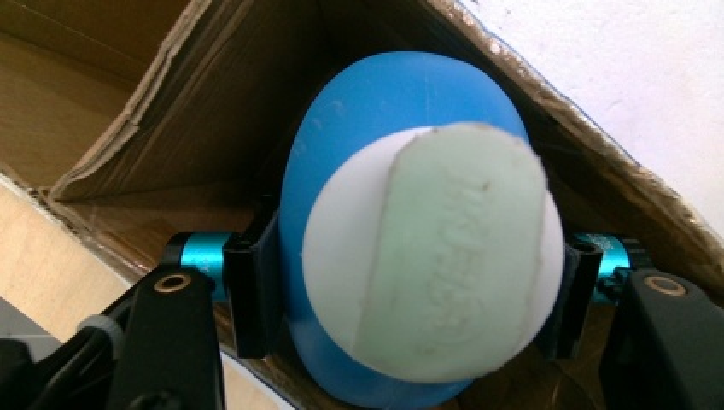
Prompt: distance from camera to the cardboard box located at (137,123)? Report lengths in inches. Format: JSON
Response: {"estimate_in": 3.7}

